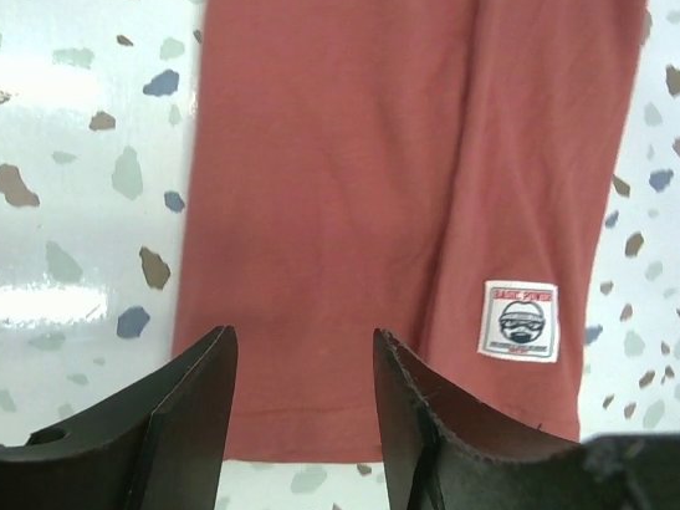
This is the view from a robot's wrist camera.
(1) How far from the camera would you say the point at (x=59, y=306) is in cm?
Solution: About 20.0 cm.
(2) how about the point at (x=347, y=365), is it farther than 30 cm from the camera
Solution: No.
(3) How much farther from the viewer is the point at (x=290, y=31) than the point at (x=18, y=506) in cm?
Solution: About 16.6 cm.
